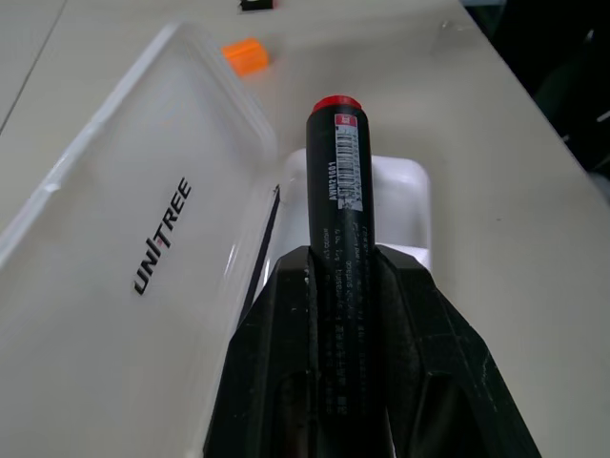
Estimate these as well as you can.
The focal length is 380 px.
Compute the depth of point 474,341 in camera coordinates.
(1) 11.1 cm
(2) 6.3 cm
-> 2
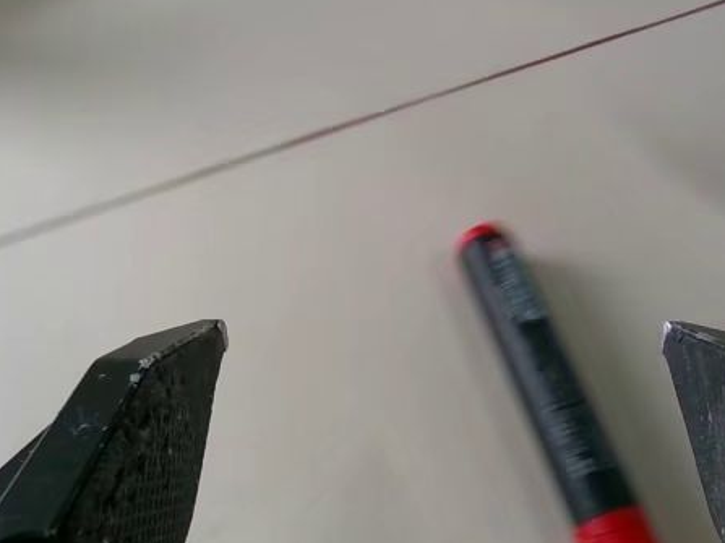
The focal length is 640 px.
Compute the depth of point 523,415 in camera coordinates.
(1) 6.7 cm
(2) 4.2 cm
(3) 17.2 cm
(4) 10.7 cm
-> 3
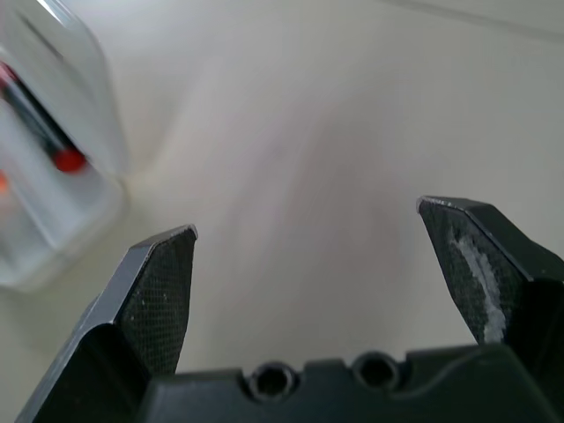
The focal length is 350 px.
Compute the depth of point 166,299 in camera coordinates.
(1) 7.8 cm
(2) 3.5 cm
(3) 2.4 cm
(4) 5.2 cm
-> 1
